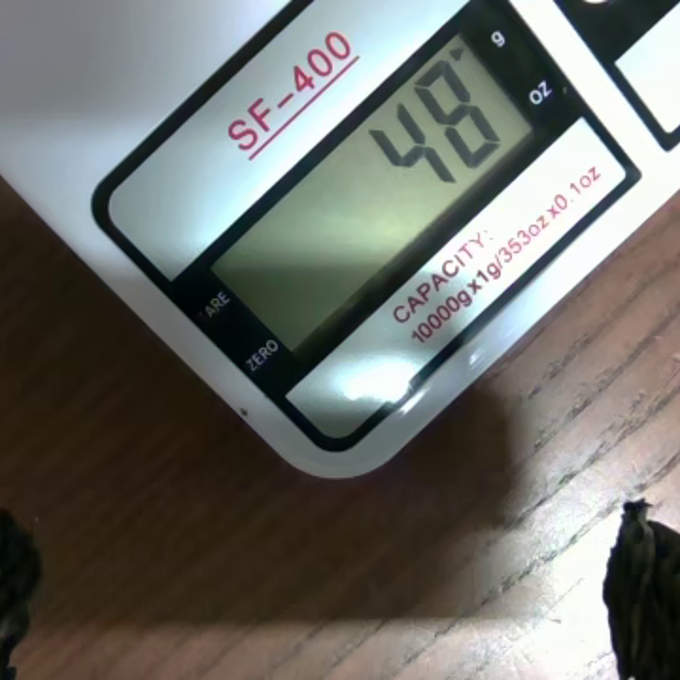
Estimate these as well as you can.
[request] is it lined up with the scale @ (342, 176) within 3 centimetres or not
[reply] no
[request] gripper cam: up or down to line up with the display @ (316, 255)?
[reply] up
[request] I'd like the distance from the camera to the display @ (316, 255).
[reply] 9.5 centimetres
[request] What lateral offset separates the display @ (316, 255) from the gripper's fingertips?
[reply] left: 0.1 centimetres
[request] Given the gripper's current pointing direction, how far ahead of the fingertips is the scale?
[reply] 2.5 centimetres
